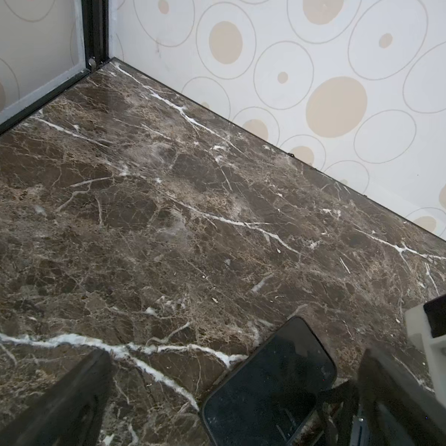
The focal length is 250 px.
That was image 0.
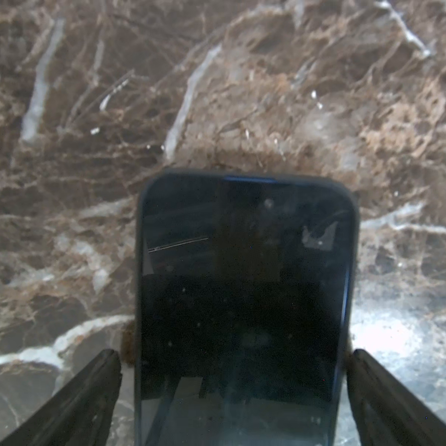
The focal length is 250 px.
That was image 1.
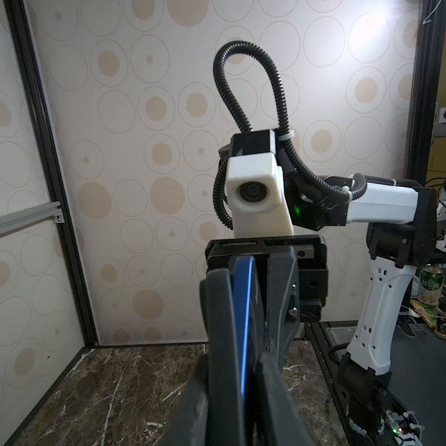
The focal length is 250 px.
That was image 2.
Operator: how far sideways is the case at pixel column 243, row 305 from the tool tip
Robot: Estimate: 0.5 cm to the right.
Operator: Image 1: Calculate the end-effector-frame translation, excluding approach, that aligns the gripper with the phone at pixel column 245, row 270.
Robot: Shift 0.5 cm to the right and 3.6 cm up.
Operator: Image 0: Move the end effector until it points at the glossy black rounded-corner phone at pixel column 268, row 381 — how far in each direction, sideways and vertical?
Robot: 3.7 cm to the right and 15.2 cm down, then it's aligned.
